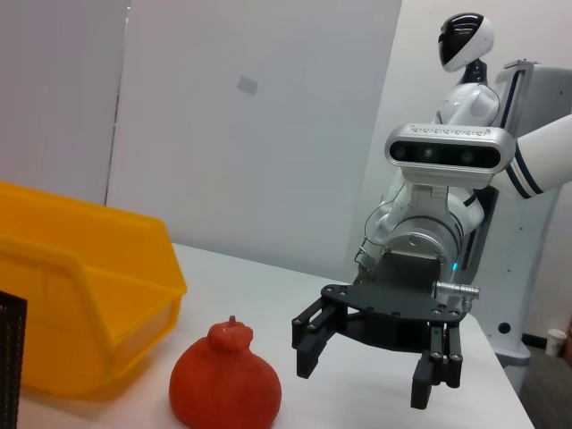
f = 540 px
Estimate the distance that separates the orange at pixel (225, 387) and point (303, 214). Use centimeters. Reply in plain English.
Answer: The estimated distance from point (303, 214) to the orange at pixel (225, 387) is 51.2 centimetres.
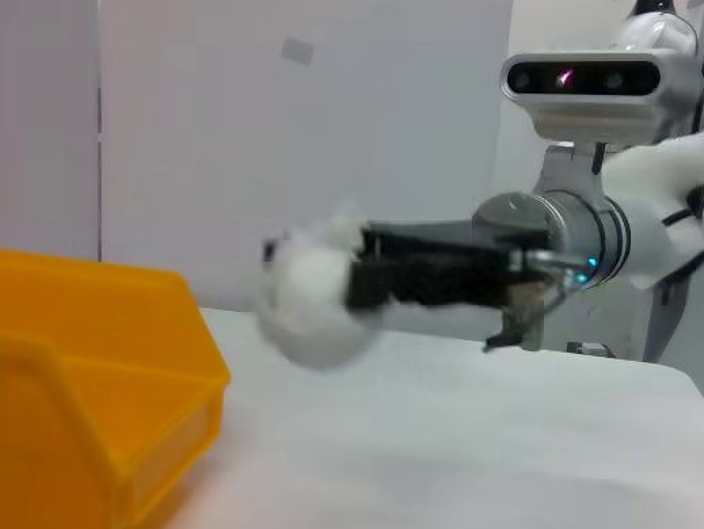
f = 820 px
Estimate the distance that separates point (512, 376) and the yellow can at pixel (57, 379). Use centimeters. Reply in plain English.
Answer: The estimated distance from the yellow can at pixel (57, 379) to point (512, 376) is 44.7 centimetres.
